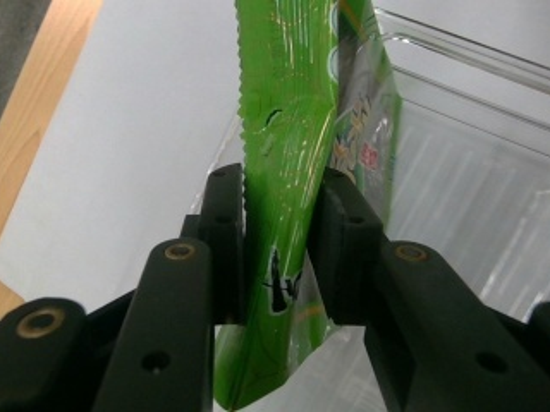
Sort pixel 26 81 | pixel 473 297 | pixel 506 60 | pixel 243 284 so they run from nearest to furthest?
pixel 473 297 < pixel 243 284 < pixel 506 60 < pixel 26 81

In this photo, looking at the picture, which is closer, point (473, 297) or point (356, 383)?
point (473, 297)

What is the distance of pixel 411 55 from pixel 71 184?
0.733 ft

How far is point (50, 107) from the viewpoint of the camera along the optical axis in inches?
10.48

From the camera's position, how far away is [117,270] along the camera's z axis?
0.773 feet

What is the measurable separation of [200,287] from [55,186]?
22.9cm

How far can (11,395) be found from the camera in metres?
0.04

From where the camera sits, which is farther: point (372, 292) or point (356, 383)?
point (356, 383)

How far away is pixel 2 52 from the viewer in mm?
1041

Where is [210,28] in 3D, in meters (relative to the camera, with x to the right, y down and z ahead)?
(-0.040, -0.109, 0.225)

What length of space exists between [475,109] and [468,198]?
0.04m

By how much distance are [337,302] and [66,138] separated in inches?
9.26

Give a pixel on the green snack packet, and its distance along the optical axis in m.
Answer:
(291,129), 0.095 m

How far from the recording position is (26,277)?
9.89 inches

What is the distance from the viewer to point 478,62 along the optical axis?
0.638 feet

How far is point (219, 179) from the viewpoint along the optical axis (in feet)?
0.34

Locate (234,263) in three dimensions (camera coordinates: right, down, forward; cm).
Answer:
(-0.9, 1.3, 8.4)

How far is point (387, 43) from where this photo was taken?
0.20 metres
